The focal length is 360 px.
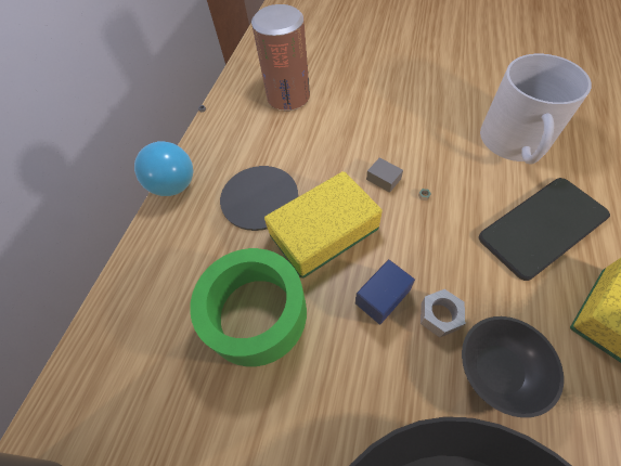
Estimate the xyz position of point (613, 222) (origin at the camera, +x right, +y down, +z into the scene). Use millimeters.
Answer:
(354, -12, 409)

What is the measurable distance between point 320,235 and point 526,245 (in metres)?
0.23

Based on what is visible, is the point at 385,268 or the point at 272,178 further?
the point at 272,178

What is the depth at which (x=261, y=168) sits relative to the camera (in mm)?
481

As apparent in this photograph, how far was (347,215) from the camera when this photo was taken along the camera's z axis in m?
0.39

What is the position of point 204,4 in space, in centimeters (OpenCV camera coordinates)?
(-28.1, -60.2, 96.1)

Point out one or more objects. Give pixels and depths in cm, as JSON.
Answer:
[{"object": "block", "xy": [384, 175], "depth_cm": 44.5}, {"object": "coaster", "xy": [256, 195], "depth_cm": 45.8}, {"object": "phone", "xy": [543, 228], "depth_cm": 40.2}]

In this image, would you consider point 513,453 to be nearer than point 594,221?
Yes

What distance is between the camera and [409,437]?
0.931 ft

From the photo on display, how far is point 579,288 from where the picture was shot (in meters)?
0.37

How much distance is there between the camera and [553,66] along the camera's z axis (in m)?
0.43

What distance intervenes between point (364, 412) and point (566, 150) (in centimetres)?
42.4

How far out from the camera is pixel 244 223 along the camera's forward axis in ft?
1.44

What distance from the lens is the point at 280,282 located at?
1.239 feet

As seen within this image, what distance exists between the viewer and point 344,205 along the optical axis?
1.308ft

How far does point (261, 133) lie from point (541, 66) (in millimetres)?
373

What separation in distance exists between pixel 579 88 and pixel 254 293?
0.45 m
